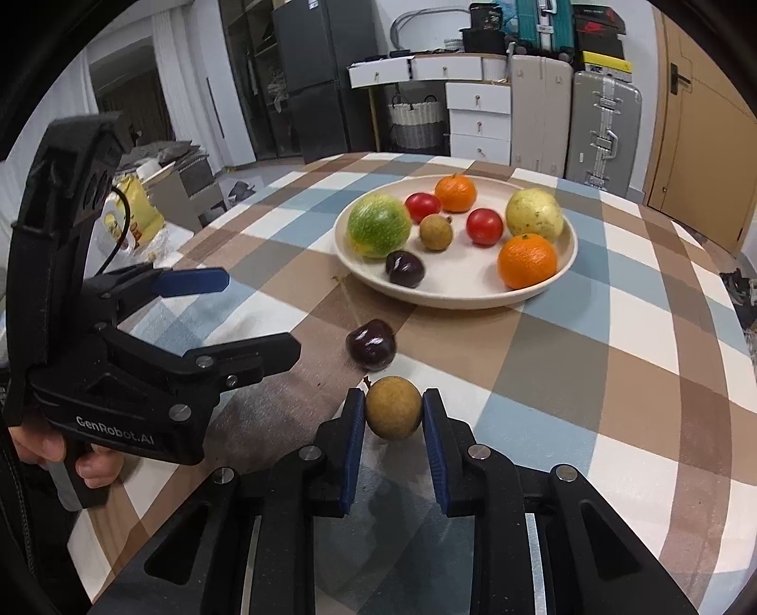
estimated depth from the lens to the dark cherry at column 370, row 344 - 6.4 in
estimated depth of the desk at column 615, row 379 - 5.7 in
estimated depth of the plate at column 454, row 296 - 6.5 in
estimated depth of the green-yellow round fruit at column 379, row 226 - 8.2 in
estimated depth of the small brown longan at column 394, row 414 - 4.4 in
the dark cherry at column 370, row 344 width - 1.1 in
